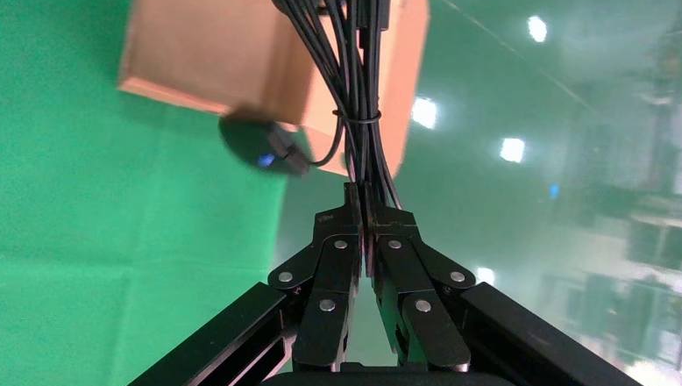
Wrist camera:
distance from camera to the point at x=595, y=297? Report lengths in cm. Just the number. 114
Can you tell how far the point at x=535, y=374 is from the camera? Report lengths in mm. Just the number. 81
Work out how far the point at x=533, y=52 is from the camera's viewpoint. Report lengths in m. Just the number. 0.80
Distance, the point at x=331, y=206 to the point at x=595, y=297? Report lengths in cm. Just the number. 103
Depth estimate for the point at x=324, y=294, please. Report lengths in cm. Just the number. 10
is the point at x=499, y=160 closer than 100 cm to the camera Yes
